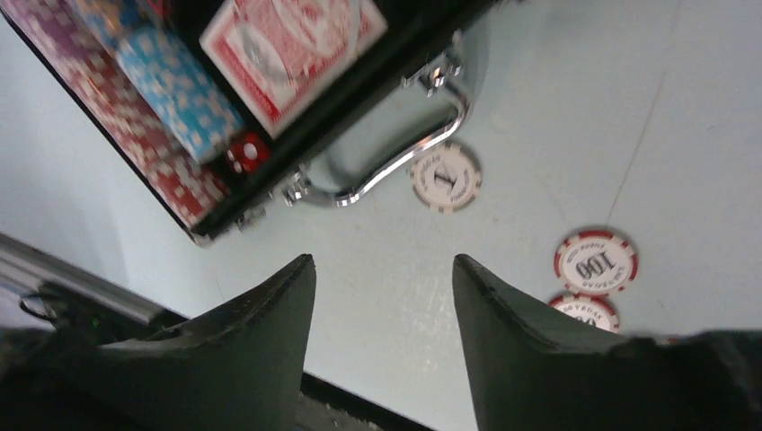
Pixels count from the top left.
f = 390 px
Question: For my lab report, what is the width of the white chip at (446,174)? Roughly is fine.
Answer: 37 mm

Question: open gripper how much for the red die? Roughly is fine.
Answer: 21 mm

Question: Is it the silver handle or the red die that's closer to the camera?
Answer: the silver handle

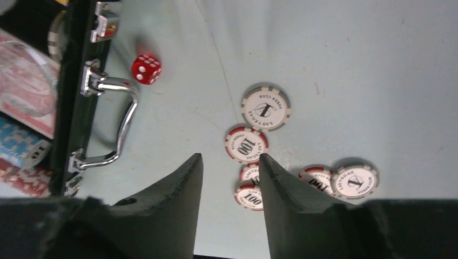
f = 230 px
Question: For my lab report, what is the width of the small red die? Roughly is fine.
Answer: 20 mm

